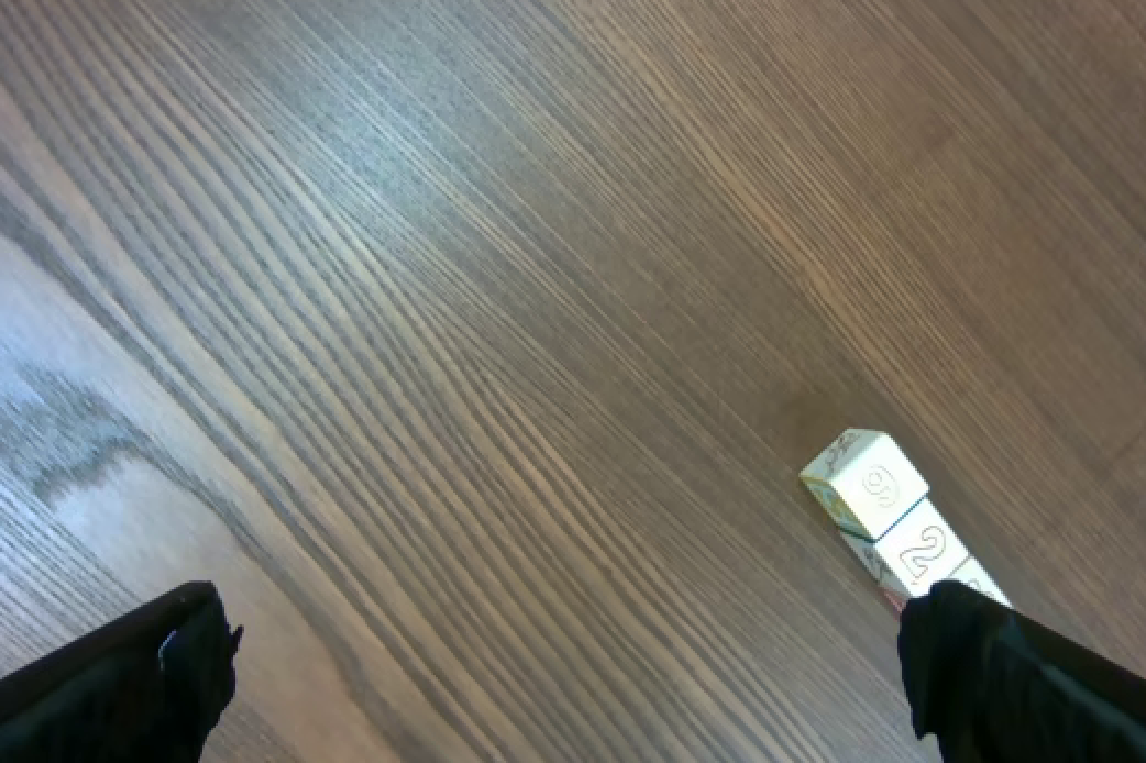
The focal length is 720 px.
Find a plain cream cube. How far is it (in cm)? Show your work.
Pixel: (863, 478)
Opposite edges: (832, 446), (897, 518)
Apparent size = √((897 - 832)² + (518 - 446)²) = 97 px
Physical size ≈ 3.6 cm
Depth = focal length × physical size / apparent size = 720 × 3.6 / 97 = 26.7 cm
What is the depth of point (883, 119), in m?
0.305
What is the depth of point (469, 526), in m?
0.278
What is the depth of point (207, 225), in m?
0.265
